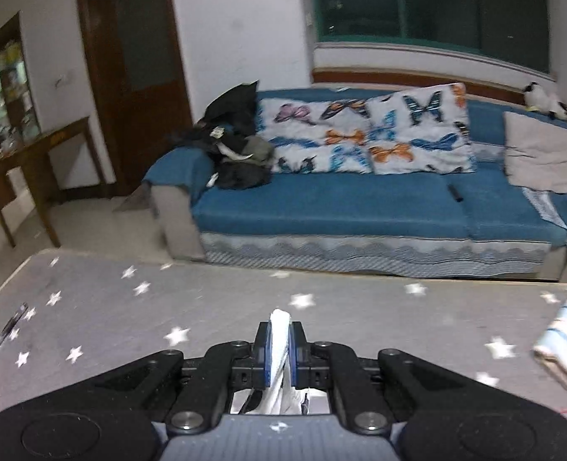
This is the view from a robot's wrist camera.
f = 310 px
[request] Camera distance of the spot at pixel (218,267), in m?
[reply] 0.408 metres
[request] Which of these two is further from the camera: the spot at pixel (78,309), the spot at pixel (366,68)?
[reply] the spot at pixel (366,68)
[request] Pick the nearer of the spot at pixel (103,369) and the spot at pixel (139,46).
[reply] the spot at pixel (103,369)
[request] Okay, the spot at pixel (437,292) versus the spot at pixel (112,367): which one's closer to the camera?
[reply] the spot at pixel (112,367)
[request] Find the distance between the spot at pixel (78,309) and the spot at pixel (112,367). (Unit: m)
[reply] 0.131 metres
